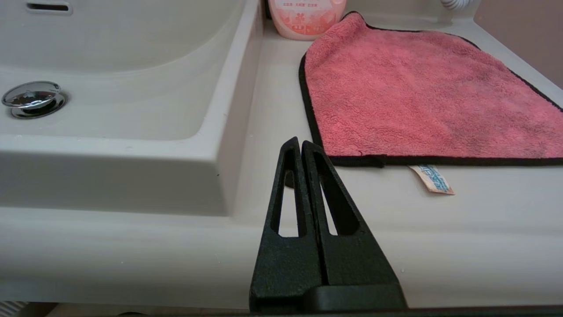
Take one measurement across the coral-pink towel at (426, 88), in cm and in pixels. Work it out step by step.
Real size ≈ 27.9 cm
Edges: (301, 89), (535, 88)
Size in the image = √((535 - 301)² + (89 - 88)²) = 234 px
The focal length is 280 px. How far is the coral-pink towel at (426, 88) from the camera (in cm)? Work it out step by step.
Distance from the camera = focal length · real size / size in the image = 280 · 27.9 / 234 = 33.4 cm
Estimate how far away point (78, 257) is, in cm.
17.2
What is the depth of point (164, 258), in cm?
17.3
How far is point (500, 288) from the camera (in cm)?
17.2
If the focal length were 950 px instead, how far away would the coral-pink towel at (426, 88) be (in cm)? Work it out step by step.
Distance from the camera = focal length · real size / size in the image = 950 · 27.9 / 234 = 113.3 cm
